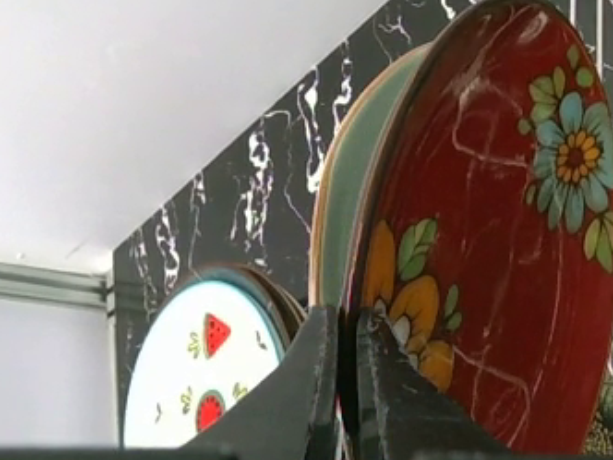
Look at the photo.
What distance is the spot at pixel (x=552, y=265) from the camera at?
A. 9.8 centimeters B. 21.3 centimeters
B
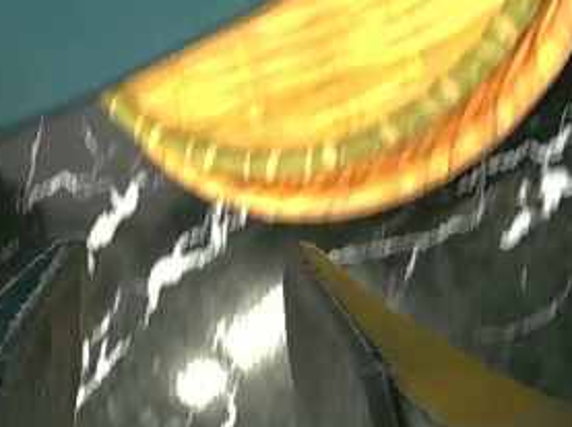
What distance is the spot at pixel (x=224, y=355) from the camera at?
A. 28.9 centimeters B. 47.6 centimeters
A
